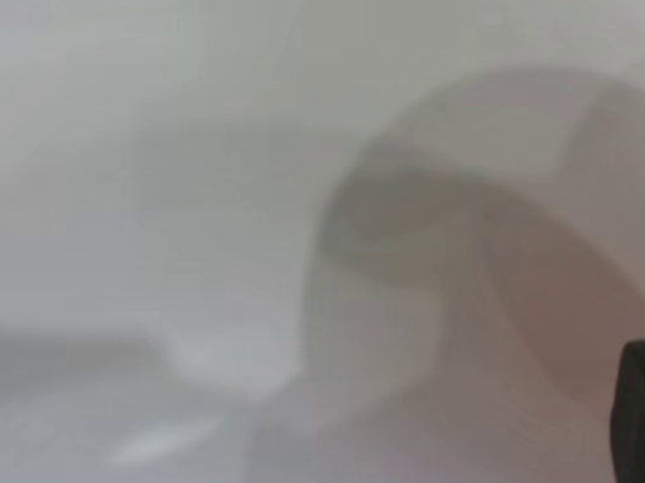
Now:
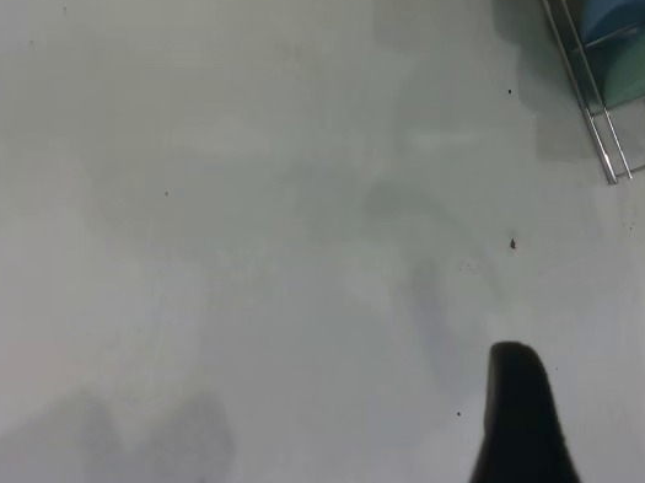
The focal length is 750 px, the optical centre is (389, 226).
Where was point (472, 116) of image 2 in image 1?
out of view
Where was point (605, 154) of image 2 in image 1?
out of view
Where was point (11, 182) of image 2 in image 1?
[489, 86]
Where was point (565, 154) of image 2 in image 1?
out of view
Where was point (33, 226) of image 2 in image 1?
[503, 125]
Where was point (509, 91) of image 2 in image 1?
out of view
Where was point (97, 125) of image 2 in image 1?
[551, 43]
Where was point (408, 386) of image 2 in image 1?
out of view
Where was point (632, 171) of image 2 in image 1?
out of view
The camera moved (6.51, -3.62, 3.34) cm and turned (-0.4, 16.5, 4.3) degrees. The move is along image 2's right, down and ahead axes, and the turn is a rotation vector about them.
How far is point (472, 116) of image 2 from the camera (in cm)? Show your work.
In image 1: out of view, so can't triangulate
Estimated depth ≈ 34.6 cm
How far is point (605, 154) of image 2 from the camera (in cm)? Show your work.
In image 1: out of view, so can't triangulate
Estimated depth ≈ 40.9 cm
